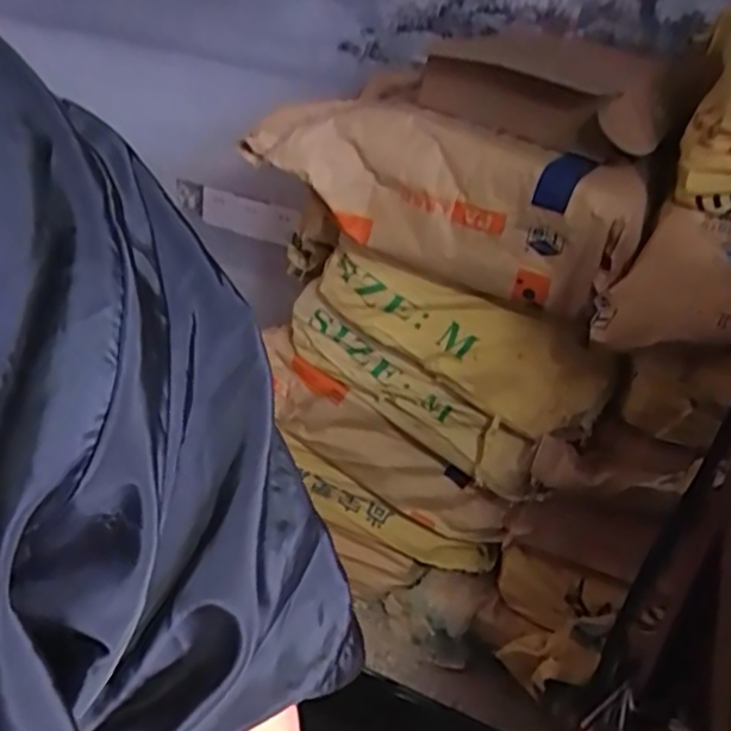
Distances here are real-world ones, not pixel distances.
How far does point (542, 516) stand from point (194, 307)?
0.964m

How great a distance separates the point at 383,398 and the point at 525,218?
391 millimetres

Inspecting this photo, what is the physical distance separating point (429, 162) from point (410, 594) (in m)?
0.765

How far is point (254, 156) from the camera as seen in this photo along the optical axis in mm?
1072

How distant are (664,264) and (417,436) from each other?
1.517ft

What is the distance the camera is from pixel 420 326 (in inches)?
43.15

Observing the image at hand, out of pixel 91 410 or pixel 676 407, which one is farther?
pixel 676 407

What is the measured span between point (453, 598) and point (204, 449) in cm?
111.2

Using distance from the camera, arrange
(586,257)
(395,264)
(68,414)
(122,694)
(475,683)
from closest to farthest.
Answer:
(68,414), (122,694), (586,257), (395,264), (475,683)

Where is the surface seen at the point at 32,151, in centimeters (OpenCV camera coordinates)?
(-8.2, -5.3, 18.5)

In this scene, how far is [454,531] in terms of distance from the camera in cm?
128.7

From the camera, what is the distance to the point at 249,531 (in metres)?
0.254

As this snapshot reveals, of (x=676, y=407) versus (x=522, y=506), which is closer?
(x=676, y=407)

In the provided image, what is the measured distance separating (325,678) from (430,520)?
1.021 meters

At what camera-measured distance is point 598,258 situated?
0.919 m

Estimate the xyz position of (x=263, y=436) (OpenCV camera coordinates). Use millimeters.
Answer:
(-37, 26, 274)

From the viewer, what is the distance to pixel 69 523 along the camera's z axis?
19.1 cm

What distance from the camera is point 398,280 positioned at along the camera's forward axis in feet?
3.568

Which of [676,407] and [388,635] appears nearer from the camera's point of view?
[676,407]

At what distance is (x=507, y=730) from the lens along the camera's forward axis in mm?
1214

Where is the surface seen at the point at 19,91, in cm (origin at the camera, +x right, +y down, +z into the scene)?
(-8.5, -6.8, 18.6)

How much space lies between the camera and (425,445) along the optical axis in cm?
120.8

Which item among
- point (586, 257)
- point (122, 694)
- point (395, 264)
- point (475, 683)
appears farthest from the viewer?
point (475, 683)
